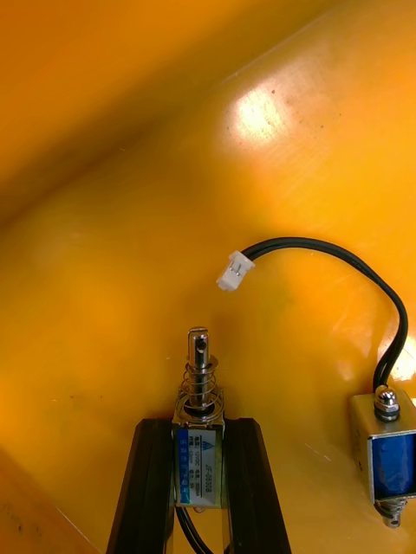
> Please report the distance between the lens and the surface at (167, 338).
0.095 m
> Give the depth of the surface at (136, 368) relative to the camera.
0.098 m
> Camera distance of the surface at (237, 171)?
0.082 m
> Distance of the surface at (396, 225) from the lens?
0.084 m
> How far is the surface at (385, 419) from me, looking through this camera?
0.087 m
